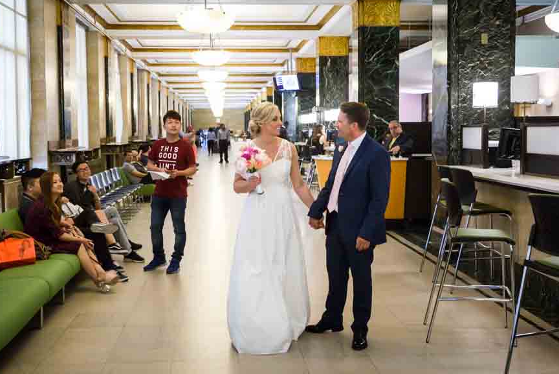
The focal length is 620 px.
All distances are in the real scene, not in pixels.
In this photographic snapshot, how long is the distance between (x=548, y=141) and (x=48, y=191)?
4.29m

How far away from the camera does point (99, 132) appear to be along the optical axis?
14.7 meters

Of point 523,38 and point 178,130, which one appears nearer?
point 178,130

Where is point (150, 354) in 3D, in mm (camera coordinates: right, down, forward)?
(-795, 1031, 3848)

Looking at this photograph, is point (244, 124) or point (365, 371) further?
point (244, 124)

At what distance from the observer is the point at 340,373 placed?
3.53 m

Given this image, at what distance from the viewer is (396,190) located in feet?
28.6

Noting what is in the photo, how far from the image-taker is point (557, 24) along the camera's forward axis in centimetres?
929

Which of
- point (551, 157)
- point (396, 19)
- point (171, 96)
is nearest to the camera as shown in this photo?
point (551, 157)

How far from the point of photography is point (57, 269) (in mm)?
4625

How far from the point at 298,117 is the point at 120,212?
12.3 metres

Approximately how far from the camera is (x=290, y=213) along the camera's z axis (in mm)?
4025

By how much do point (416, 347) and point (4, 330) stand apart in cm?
243

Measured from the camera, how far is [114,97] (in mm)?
17213

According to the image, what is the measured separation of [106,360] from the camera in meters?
3.75

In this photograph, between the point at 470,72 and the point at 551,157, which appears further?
the point at 470,72

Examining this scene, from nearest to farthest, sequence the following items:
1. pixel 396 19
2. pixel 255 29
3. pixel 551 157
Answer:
pixel 551 157
pixel 396 19
pixel 255 29

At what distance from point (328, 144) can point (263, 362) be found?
12.3 meters

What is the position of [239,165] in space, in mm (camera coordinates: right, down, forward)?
(-255, -135, 3925)

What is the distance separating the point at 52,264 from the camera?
4702mm

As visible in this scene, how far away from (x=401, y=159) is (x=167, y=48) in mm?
12833

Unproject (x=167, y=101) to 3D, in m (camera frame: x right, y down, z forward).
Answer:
(-6.23, -4.77, 34.65)

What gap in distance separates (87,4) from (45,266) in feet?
28.9
